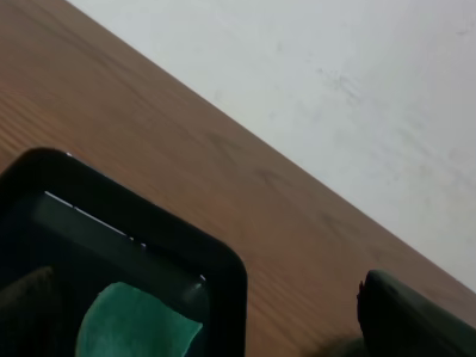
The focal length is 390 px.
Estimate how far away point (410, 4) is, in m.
0.506
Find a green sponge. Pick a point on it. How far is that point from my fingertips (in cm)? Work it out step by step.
Where the fingertips would meet: at (206, 289), depth: about 9.5 cm
Green sponge: at (134, 326), depth: about 22.7 cm
Forward = object depth - fingertip depth = 22.7 - 9.5 = 13.2 cm
Right of the fingertips: about -4.4 cm
Down from the fingertips: about 6.9 cm
Total distance = sqrt(forward^2 + right^2 + down^2) = sqrt(13.2^2 + (-4.4)^2 + 6.9^2) = 15.5 cm
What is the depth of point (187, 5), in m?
0.559
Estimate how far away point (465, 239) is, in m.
0.635
